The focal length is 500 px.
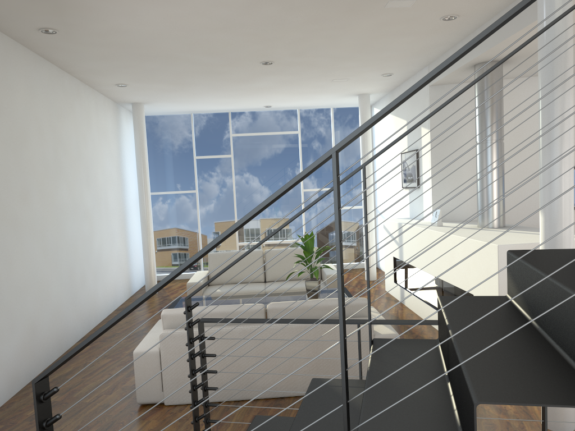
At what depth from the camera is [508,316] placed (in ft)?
5.04

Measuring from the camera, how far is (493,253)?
313 cm

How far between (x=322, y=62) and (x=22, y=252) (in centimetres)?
299

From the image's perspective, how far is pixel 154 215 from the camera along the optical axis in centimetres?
731

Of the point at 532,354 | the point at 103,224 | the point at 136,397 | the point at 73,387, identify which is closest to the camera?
the point at 532,354

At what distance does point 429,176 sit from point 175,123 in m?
3.89

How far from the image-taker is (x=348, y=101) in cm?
687

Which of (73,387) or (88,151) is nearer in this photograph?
(73,387)

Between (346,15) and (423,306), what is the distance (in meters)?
2.59

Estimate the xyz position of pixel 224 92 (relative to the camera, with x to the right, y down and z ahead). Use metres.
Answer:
(-0.73, -1.58, 5.77)

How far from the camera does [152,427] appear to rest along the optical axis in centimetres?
270

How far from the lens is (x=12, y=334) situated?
10.7 ft

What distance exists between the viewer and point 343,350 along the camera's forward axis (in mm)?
1008

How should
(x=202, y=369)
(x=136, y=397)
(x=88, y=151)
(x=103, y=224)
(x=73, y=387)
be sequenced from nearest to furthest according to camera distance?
(x=202, y=369), (x=136, y=397), (x=73, y=387), (x=88, y=151), (x=103, y=224)

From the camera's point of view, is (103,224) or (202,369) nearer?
(202,369)

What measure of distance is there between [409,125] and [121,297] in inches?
153

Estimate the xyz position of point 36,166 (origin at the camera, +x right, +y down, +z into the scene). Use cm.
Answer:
(-191, -47, 378)

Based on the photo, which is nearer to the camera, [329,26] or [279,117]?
[329,26]

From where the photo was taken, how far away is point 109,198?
5584mm

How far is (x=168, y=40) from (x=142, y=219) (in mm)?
3014

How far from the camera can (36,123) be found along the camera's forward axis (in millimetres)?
3815

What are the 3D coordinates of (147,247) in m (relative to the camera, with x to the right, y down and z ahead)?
(-1.77, 0.24, 6.29)

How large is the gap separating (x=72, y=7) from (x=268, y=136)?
4458mm
